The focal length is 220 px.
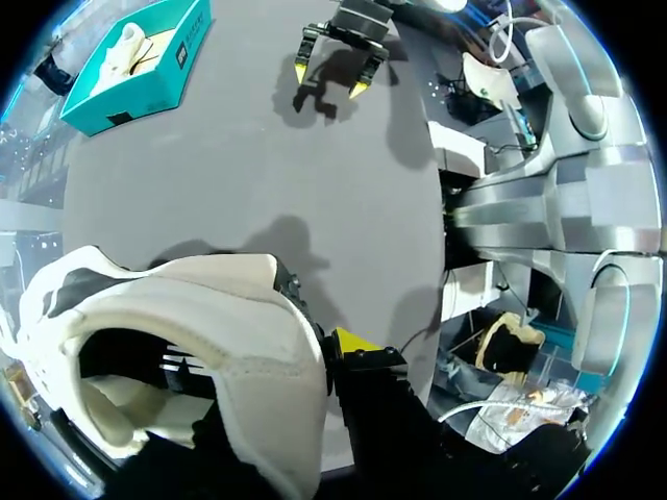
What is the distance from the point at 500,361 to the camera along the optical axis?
47.32 inches

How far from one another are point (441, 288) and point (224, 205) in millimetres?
515

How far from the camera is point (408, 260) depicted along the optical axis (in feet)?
1.508

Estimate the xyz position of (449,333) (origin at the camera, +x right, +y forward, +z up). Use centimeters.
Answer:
(93.3, 139.8, -64.1)

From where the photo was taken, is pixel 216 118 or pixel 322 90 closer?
pixel 216 118

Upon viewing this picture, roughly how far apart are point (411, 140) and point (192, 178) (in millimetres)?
486

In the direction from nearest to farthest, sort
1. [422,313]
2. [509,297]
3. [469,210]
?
[422,313]
[469,210]
[509,297]

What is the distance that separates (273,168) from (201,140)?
16.2 centimetres

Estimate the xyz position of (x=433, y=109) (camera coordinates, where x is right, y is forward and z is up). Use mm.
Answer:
(868, 1383, 1138)

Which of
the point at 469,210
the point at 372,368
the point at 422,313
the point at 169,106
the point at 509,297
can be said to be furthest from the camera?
the point at 509,297

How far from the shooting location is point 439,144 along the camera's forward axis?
743mm

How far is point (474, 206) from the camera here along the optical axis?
0.647 metres

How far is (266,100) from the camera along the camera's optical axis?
14.55 inches

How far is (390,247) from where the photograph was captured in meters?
0.447

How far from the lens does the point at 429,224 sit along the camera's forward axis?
0.474 meters

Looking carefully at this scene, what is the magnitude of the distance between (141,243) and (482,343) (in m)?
1.890

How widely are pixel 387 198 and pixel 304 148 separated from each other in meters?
0.197

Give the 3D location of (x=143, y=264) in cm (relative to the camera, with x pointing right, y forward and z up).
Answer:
(-35.3, 31.6, -2.8)

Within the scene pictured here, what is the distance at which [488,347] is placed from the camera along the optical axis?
120.7 cm

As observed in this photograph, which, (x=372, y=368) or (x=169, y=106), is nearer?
(x=372, y=368)

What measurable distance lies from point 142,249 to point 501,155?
1.434 metres

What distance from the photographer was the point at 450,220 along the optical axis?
2.547ft

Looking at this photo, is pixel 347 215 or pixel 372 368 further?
pixel 347 215
